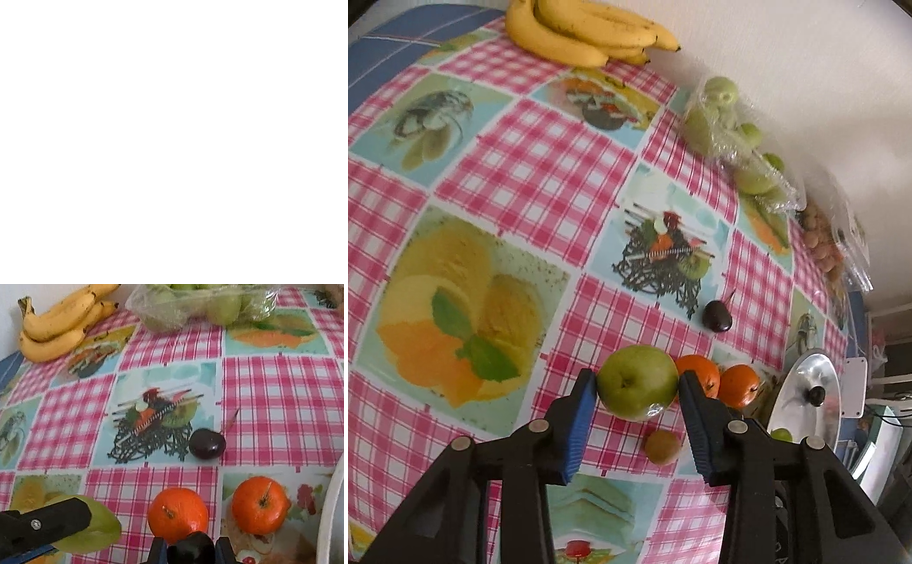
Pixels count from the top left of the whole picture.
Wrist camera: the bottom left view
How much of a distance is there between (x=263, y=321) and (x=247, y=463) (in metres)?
0.205

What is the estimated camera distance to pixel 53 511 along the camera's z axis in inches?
4.11

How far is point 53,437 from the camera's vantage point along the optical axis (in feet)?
0.893

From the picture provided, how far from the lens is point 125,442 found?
23.0cm

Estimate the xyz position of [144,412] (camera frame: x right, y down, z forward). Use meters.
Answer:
(-0.028, -0.012, 0.244)

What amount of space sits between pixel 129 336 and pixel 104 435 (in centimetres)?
17.8

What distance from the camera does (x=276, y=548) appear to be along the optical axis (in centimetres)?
13.9

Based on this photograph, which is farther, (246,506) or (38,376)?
(38,376)

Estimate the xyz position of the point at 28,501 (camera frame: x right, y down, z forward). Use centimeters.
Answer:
(-16.4, 7.7, 23.1)

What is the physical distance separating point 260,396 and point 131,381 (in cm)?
14.3

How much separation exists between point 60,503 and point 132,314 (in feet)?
1.205

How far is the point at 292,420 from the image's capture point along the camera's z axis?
19.1 cm

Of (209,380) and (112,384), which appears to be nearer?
(209,380)

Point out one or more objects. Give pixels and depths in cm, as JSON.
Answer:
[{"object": "dark plum", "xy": [207, 444], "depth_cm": 18.0}, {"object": "table", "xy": [289, 396], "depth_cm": 20.5}]

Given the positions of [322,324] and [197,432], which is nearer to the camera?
[197,432]

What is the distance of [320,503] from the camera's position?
0.146 meters

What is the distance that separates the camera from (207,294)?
24.9cm

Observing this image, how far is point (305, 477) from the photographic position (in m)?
0.160
